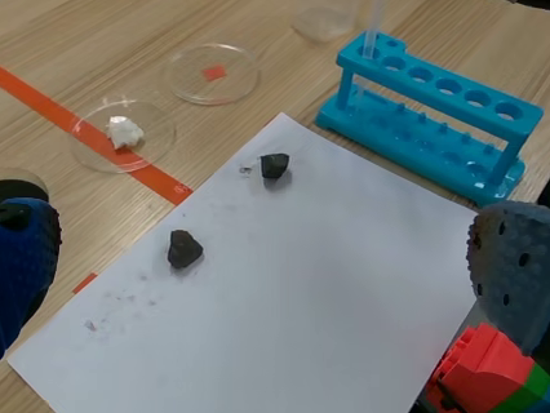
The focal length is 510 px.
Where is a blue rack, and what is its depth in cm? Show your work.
Location: (482, 172)
Edge pixels: (405, 166), (450, 72)
Apparent size = sqrt((450 - 405)**2 + (166 - 72)**2) = 104 px
Physical size ~ 7.7 cm
Distance from the camera = focal length * physical size / apparent size = 510 * 7.7 / 104 = 37.8 cm
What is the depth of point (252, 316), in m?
0.336
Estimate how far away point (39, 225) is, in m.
0.106
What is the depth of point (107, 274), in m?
0.358
